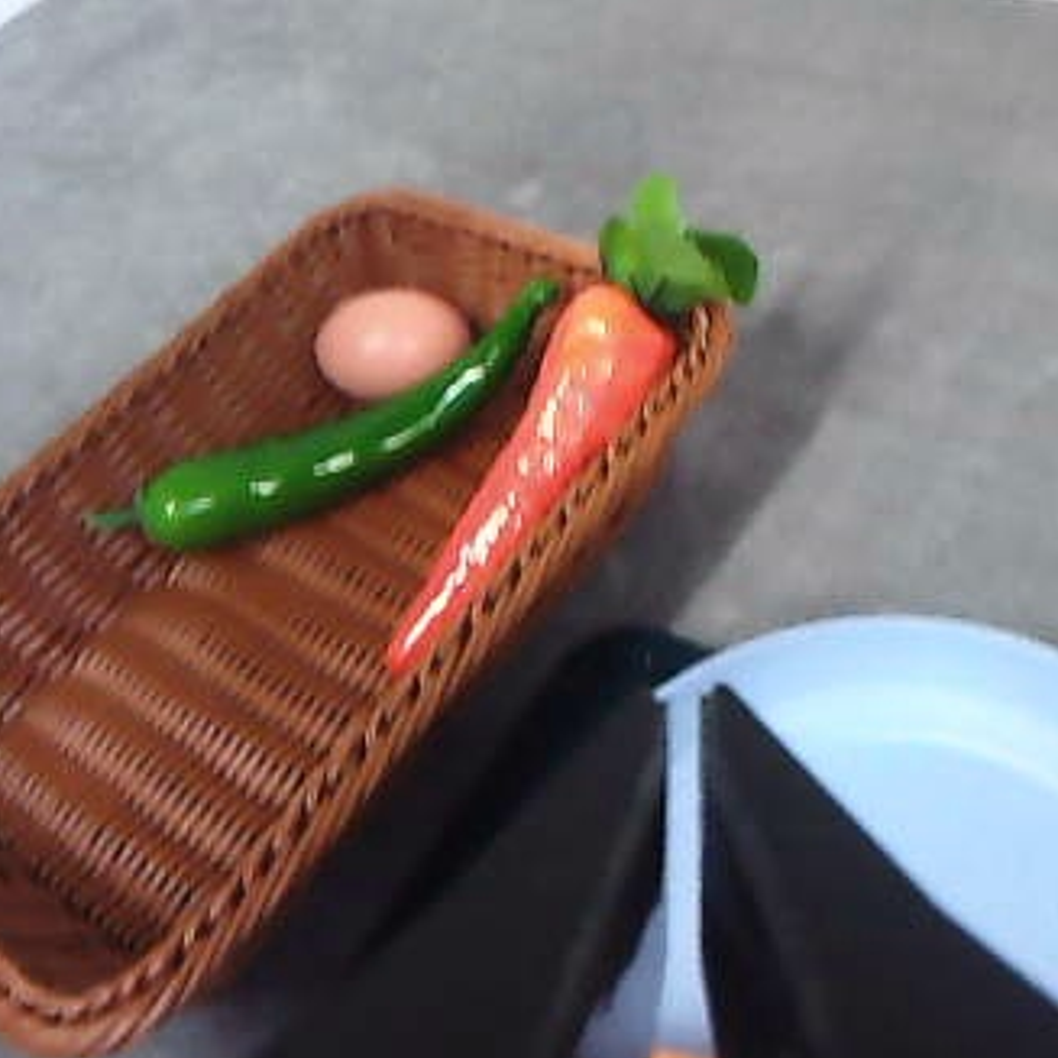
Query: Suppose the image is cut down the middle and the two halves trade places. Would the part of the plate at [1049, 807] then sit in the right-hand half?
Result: no
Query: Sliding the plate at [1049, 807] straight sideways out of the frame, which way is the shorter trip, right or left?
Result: right
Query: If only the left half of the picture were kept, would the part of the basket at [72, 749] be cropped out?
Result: no
